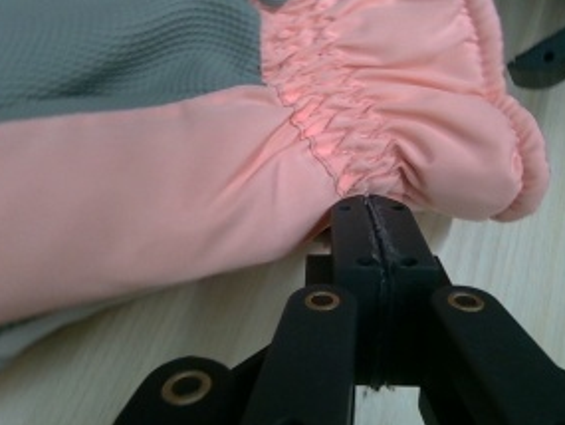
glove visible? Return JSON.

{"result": true}

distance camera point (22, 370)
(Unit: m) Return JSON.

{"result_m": 0.111}

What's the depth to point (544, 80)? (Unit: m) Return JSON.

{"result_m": 0.126}

